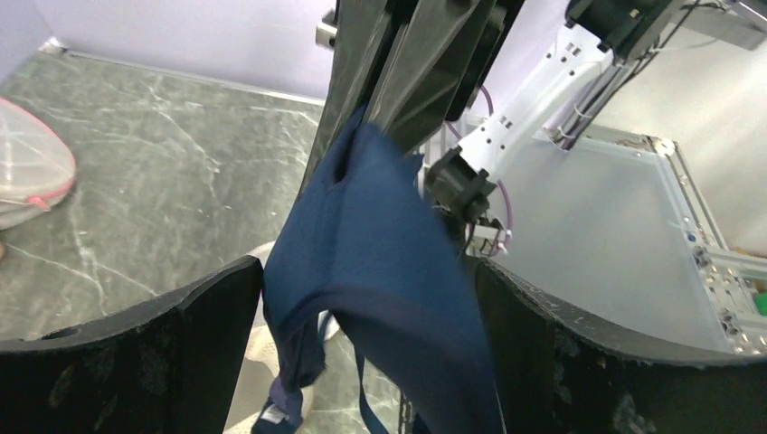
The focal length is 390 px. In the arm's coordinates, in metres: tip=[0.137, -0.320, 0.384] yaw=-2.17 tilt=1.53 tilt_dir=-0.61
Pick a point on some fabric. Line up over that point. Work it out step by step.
Fabric: pixel (363, 264)
Spot straight below the gripper: (366, 265)
Gap right in the picture ≈ -0.006 m
Gap up in the picture ≈ -0.026 m
Picture right, in the arm's axes = (cos(yaw), sin(yaw)) = (cos(-2.17), sin(-2.17)) = (-0.564, -0.826)
Picture up, in the arm's axes = (-sin(yaw), cos(yaw)) = (0.826, -0.564)
Move = gap right * picture right + gap up * picture up = -0.006 * (-0.564, -0.826) + (-0.026) * (0.826, -0.564) = (-0.018, 0.020) m
Target = tip + move = (0.137, -0.320) + (-0.018, 0.020) = (0.119, -0.300) m
Length of the move = sqrt((-0.018)^2 + 0.020^2) = 0.027 m
Already lined up (within 0.02 m)? 0.027 >= 0.02, so no
